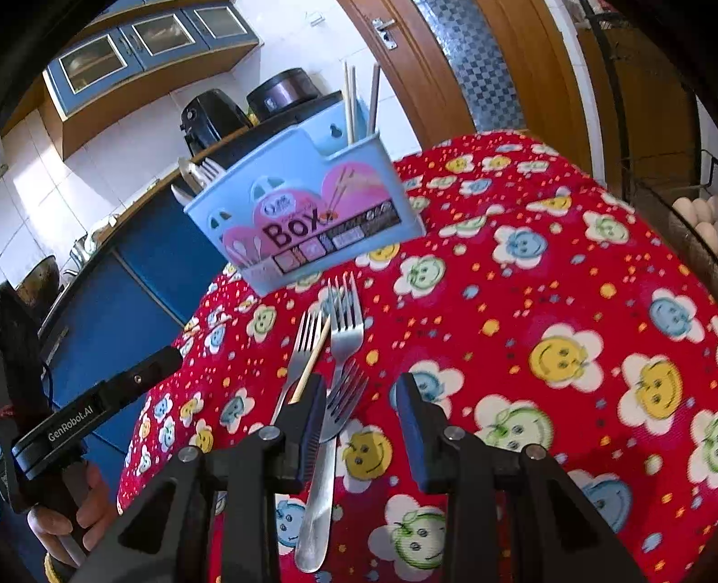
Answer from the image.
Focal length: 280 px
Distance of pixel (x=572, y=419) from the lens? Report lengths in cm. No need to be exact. The camera is 8 centimeters from pixel (x=572, y=419).
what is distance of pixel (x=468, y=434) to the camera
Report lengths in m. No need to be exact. Estimated at 0.07 meters.
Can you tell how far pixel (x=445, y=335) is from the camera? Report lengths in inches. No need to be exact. Close to 6 inches.
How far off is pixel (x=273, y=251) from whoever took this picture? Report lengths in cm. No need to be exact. About 25 centimeters.
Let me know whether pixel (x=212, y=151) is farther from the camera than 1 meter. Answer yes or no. No.
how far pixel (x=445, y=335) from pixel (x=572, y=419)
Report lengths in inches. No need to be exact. roughly 3 inches
